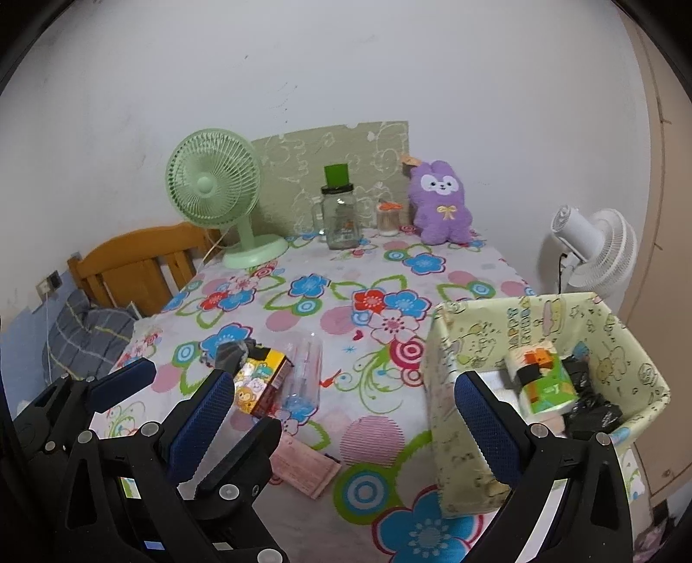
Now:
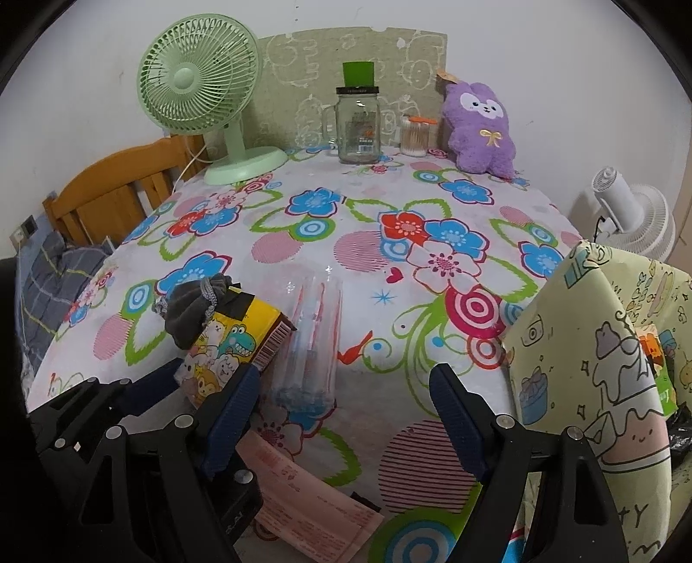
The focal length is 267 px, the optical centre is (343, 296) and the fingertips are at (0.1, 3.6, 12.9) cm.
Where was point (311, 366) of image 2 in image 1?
[304, 387]
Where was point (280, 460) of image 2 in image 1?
[285, 436]
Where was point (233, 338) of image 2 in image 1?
[260, 369]
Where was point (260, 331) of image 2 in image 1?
[275, 365]
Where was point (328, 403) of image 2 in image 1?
[313, 407]
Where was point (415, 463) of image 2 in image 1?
[362, 438]
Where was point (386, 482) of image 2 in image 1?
[344, 448]
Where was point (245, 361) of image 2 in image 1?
[267, 380]
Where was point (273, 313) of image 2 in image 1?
[282, 356]
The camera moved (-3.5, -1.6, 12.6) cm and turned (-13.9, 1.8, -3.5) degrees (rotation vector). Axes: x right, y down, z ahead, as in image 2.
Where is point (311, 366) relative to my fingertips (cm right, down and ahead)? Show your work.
Same point in image 1: (304, 387)
Lens distortion: small
Without the rotation = (304, 387) rotated by (13.9, -1.8, 3.5) degrees = (294, 317)
Disparity in y = 317 − 366 = -49 px
Pixels from centre = 317 − 296 = 21 px
Depth = (focal length × move down − pixels from centre × move ahead) ÷ disparity = (267 × (-1.6) − 21 × 12.6) ÷ (-49) = (-427.2 − 264.6) ÷ (-49) = -691.8 ÷ (-49) = 14.1 cm
Right of the camera = (x − centre x) × depth ÷ focal length = (311 − 343) × 14.1 ÷ 267 = -1.7 cm
Down from the camera = (y − centre y) × depth ÷ focal length = (366 − 296) × 14.1 ÷ 267 = 3.7 cm
From the fingertips = (right, down, depth) − fingertips = (-1.7, 3.7, 14.1) − (0.1, 3.6, 12.9) = (-1.8, 0.1, 1.2) cm
Between the fingers? maybe
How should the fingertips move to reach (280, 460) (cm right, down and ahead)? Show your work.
Same point in image 1: (285, 436)
Lens distortion: noticeable, but triangulation still works here
Without the rotation = (285, 436) rotated by (13.9, -1.8, 3.5) degrees = (276, 359)
Disparity in y = 359 − 460 = -101 px
Pixels from centre = 359 − 296 = 63 px
Depth = (focal length × move down − pixels from centre × move ahead) ÷ disparity = (267 × (-1.6) − 63 × 12.6) ÷ (-101) = (-427.2 − 793.8) ÷ (-101) = -1221 ÷ (-101) = 12.1 cm
Right of the camera ≈ -3.4 cm
Down from the camera ≈ 8.8 cm
From the fingertips = (right, down, depth) − fingertips = (-3.4, 8.8, 12.1) − (0.1, 3.6, 12.9) = (-3.5, 5.2, -0.8) cm
Between the fingers? no
